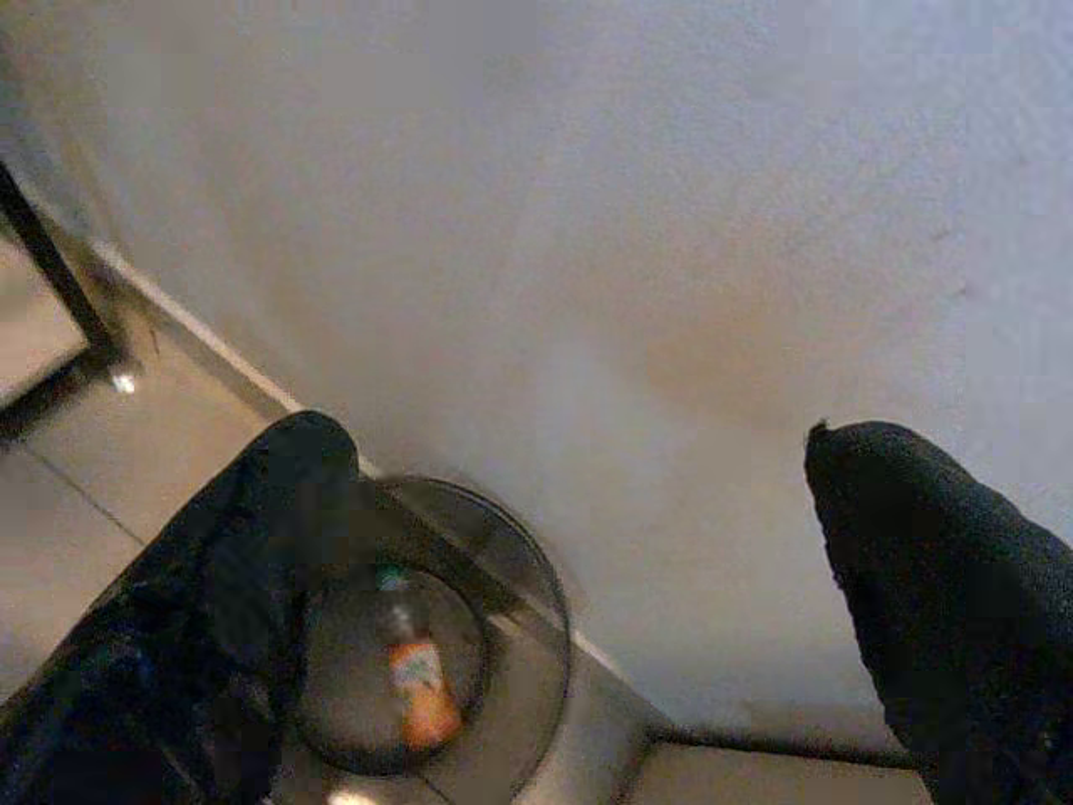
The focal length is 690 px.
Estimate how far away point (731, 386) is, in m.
0.282
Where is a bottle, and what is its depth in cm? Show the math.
Position in the image: (430, 711)
Edge pixels: (398, 568), (436, 745)
Apparent size = √((436 - 398)² + (745 - 568)²) = 181 px
True size ≈ 17.0 cm
Depth = focal length · true size / apparent size = 690 · 17.0 / 181 = 64.8 cm
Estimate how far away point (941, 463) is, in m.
0.081
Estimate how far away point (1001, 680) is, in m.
0.061
